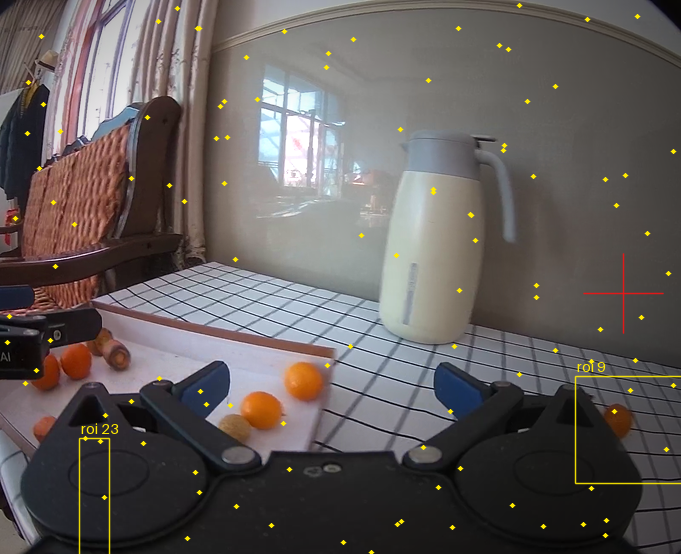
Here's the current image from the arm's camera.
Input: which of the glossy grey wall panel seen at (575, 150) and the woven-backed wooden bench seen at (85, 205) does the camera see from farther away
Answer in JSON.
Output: {"result": "woven-backed wooden bench"}
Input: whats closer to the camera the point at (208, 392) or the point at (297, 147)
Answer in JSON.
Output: {"result": "point at (208, 392)"}
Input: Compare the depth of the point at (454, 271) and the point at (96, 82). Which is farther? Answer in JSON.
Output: {"result": "point at (96, 82)"}
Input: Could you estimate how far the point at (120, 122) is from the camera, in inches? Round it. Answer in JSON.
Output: {"result_in": 26}
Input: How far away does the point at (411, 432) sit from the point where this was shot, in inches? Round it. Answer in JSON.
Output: {"result_in": 10}
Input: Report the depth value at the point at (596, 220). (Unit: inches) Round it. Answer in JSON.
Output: {"result_in": 14}
